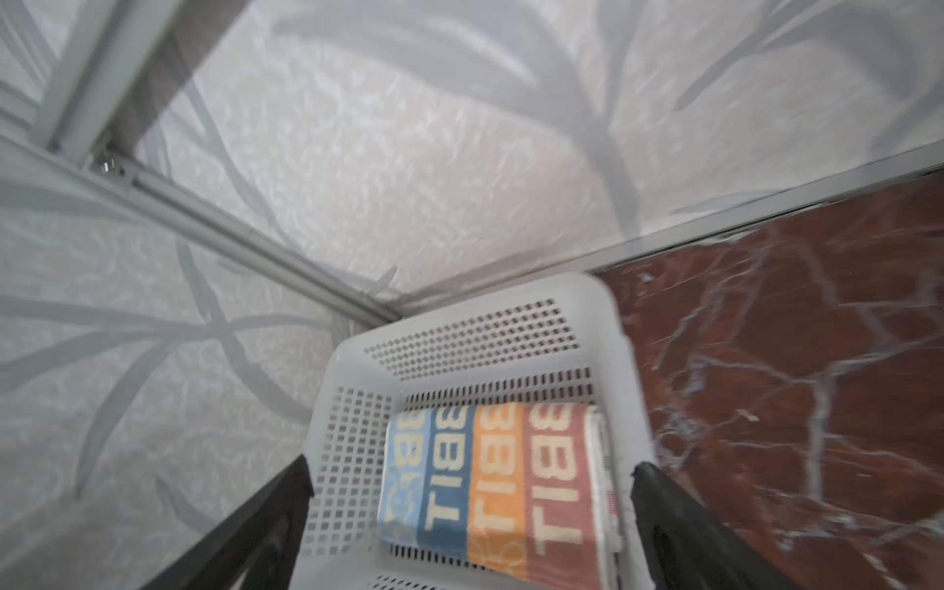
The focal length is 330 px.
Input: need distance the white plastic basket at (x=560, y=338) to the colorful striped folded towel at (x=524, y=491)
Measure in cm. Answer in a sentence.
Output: The white plastic basket at (x=560, y=338) and the colorful striped folded towel at (x=524, y=491) are 14.1 centimetres apart.
